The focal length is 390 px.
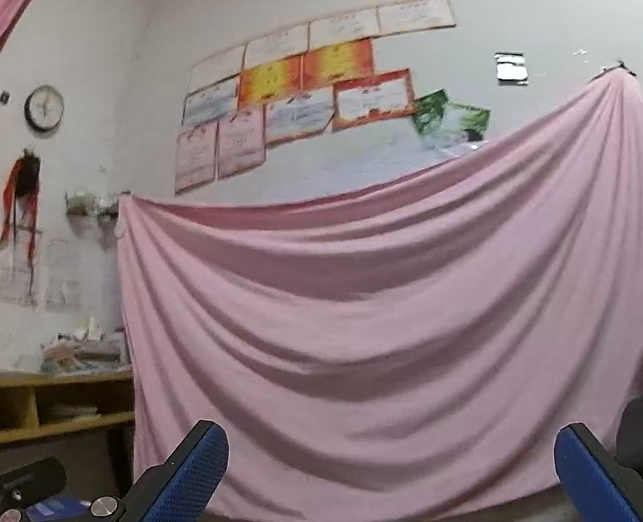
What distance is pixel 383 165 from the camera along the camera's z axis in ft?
3.838

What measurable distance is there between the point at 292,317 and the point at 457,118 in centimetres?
79.1

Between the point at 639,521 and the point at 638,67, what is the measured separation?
1.586 m

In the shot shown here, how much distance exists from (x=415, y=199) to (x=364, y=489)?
818mm

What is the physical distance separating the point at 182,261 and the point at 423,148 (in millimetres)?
848

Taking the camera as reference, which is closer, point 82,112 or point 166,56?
point 82,112

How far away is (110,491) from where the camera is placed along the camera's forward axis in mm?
1198

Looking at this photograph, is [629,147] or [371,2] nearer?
[629,147]

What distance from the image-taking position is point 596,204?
0.885 m

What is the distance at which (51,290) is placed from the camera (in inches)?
48.17

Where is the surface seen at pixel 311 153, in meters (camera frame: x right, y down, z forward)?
(-0.039, -0.355, 1.264)

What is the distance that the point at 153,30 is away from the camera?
182.8 centimetres

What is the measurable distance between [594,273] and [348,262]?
67.8 centimetres

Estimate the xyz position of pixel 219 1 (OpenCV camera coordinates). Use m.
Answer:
(-0.588, -1.372, 1.686)

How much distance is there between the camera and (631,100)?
0.885 meters

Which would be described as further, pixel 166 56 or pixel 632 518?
pixel 166 56

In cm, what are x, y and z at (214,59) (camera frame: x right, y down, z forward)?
(-51.2, -91.3, 155.9)

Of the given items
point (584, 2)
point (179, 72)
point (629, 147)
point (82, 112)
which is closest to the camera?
point (629, 147)

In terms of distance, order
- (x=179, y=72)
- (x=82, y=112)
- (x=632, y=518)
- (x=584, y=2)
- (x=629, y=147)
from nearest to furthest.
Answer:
1. (x=632, y=518)
2. (x=629, y=147)
3. (x=584, y=2)
4. (x=82, y=112)
5. (x=179, y=72)

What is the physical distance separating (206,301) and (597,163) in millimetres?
1251

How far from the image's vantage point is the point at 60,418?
89.2 centimetres

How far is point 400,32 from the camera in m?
1.272

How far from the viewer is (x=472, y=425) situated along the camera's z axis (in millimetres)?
873
